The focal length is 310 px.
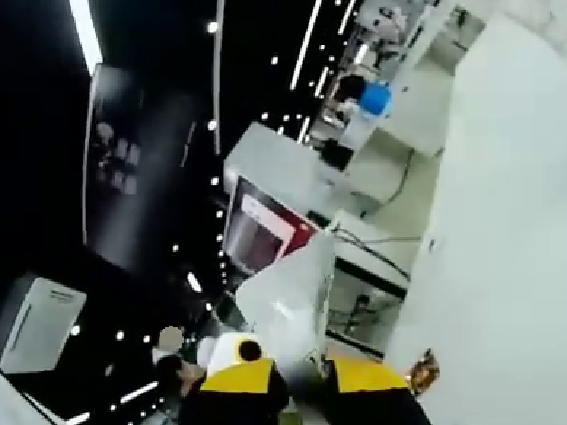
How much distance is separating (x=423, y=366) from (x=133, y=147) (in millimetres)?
744

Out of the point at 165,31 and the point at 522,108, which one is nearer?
the point at 522,108

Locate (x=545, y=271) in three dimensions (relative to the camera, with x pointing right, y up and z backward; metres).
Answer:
(0.271, -0.059, -0.230)

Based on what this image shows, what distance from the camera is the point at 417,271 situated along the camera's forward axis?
54.8cm

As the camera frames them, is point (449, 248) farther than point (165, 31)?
No

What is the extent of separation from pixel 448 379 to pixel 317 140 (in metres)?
5.521

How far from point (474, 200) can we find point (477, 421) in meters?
0.369

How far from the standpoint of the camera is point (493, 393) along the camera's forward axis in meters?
0.213

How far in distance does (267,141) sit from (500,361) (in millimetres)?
5071

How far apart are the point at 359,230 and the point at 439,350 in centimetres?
185.3

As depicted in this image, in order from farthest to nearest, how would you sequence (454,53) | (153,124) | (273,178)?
(273,178) → (454,53) → (153,124)

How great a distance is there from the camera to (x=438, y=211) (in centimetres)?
58.7

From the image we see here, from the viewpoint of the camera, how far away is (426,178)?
2.950 meters

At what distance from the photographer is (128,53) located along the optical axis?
2040mm

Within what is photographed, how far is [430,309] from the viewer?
1.410 ft

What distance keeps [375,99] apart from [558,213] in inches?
117.60

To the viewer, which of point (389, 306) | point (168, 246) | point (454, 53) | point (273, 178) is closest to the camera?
point (168, 246)

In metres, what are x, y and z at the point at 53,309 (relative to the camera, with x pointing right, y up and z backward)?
(-1.994, -0.794, -2.004)

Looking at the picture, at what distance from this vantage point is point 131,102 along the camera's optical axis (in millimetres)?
626

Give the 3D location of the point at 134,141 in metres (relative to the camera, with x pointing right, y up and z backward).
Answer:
(-0.359, 0.172, -0.669)

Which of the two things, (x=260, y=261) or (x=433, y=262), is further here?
(x=260, y=261)

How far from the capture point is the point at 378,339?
202.3cm

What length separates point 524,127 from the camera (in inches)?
14.72
